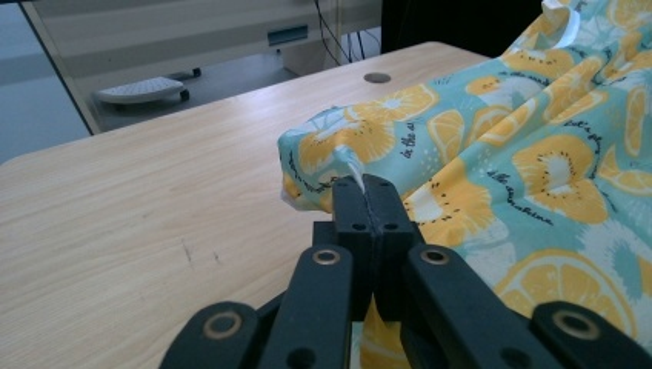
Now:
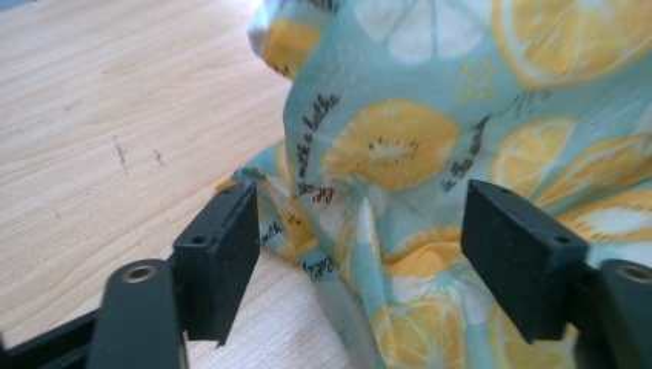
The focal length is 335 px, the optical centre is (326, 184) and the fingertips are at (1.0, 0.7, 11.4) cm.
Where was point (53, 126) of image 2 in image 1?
[134, 229]
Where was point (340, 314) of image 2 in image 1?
out of view
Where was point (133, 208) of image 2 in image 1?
[199, 295]
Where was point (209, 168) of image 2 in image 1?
[255, 268]
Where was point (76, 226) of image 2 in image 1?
[156, 307]
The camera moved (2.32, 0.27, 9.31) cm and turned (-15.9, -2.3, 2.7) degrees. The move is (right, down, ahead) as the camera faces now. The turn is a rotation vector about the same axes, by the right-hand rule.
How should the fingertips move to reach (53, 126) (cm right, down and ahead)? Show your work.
Same point in image 1: (134, 229)
Lens distortion: small
Without the rotation = (134, 229) rotated by (15.9, 2.3, -2.7) degrees = (152, 144)
Shift in x = 152 - 53 = 99 px
Pixels from centre = 152 - 326 = -174 px
Depth = (focal length × move right - pixels from centre × move ahead) / shift = (335 × 2.32 - (-174) × 9.31) / 99 = (777.2 - (-1619.94)) / 99 = 2397.14 / 99 = 24.2 cm
Right of the camera ≈ -20.0 cm
Down from the camera ≈ -4.2 cm
Offset = (right, down, depth) - fingertips = (-20.0, -4.2, 24.2) - (1.0, 0.7, 11.4) = (-21.0, -4.9, 12.8) cm
Between the fingers? no
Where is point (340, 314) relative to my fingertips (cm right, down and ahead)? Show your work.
Same point in image 1: out of view, so can't triangulate
Depth by eye ≈ 14.0 cm
Right of the camera = (x - centre x) × depth / focal length = (340 - 326) × 14.0 / 335 = 0.6 cm
Down from the camera = (y - centre y) × depth / focal length = (314 - 184) × 14.0 / 335 = 5.4 cm
Offset = (right, down, depth) - fingertips = (0.6, 5.4, 14.0) - (1.0, 0.7, 11.4) = (-0.4, 4.7, 2.6) cm
Between the fingers? no
